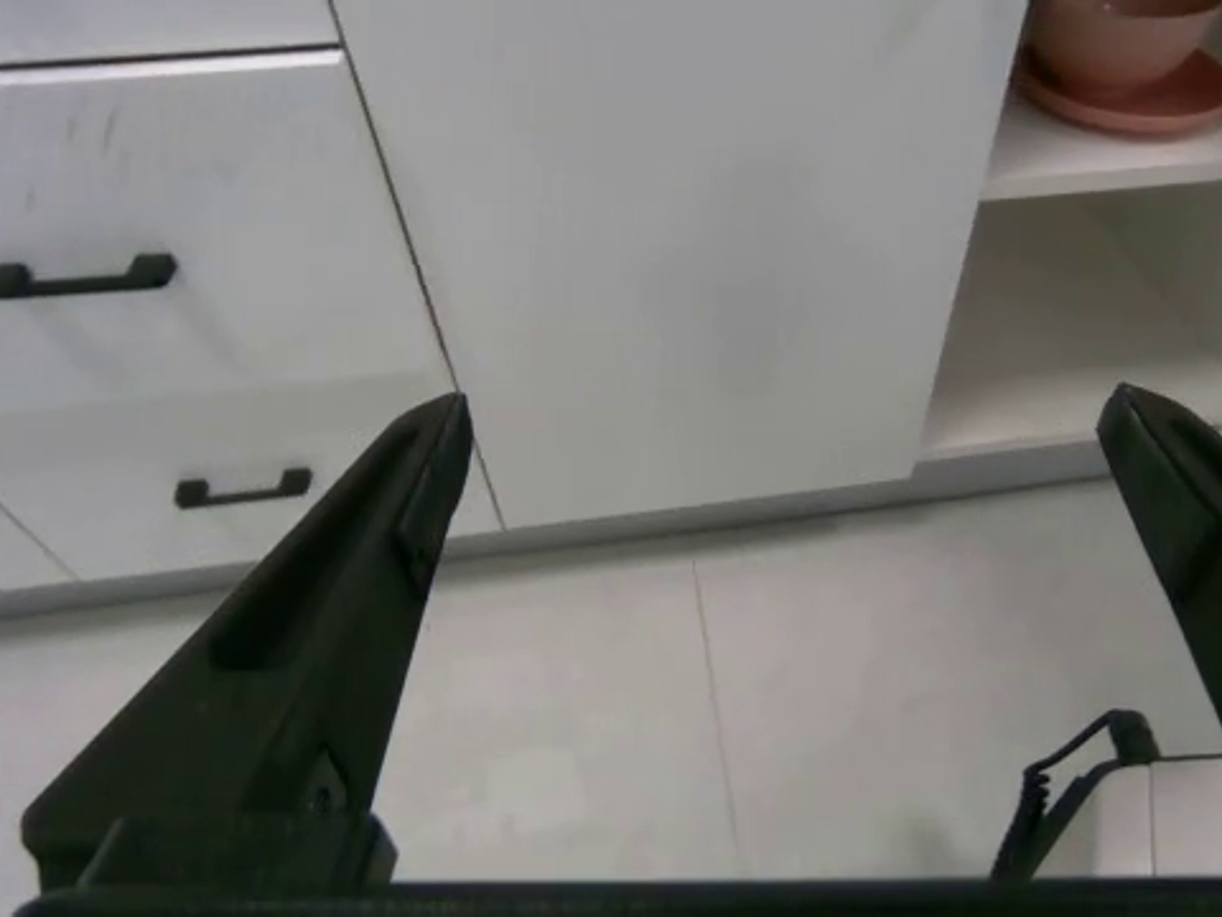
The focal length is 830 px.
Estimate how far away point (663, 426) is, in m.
0.69
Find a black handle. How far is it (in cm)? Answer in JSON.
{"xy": [8, 281], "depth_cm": 48.1}
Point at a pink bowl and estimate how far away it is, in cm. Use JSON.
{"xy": [1111, 42], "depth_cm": 62.1}
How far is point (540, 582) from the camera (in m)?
0.84
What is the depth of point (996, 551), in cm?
87.5
